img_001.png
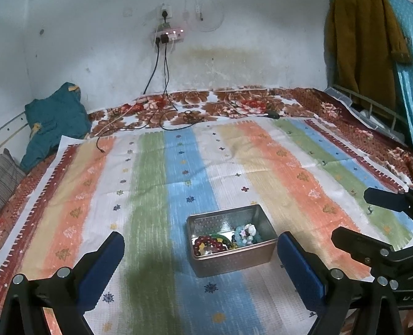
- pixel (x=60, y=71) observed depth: 0.818 meters
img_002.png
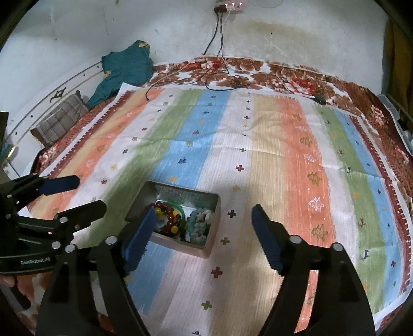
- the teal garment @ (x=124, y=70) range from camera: 0.761 meters
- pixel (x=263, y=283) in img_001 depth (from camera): 0.262 meters
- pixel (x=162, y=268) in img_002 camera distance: 0.222 meters
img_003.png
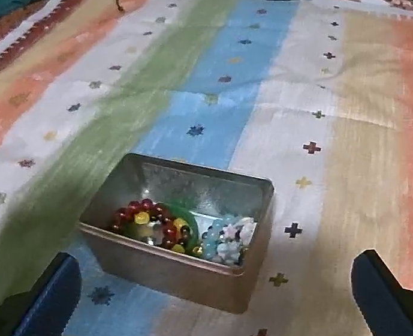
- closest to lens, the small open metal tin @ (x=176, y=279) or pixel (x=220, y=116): the small open metal tin @ (x=176, y=279)
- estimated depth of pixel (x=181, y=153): 0.426 meters
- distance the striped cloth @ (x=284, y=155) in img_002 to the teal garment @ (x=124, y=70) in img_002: 1.006 meters
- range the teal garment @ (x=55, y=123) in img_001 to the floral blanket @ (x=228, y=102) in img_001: 0.939 meters
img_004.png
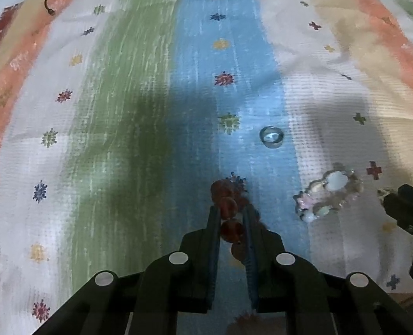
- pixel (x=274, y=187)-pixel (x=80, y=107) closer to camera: pixel (x=274, y=187)
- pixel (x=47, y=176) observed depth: 0.200 meters
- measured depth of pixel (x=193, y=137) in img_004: 0.214 meters
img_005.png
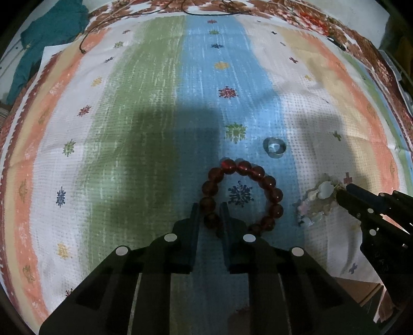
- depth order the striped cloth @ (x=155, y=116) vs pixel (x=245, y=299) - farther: the striped cloth @ (x=155, y=116)
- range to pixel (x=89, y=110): 0.150 meters
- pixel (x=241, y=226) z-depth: 0.091 meters
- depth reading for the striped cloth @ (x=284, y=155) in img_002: 0.369 meters
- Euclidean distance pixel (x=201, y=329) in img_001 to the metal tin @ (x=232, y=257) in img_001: 0.125 meters
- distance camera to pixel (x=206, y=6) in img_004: 0.286 meters
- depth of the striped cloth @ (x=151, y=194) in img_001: 0.469 meters
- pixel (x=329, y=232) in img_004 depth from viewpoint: 0.178 meters
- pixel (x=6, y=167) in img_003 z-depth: 0.430 meters
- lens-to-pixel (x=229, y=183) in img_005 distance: 0.133 meters
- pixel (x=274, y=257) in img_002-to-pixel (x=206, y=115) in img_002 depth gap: 0.443 meters
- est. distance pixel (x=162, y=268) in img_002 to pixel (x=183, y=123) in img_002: 0.417 meters
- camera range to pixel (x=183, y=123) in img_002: 0.498 meters
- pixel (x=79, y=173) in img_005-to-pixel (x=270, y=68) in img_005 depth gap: 0.062 meters
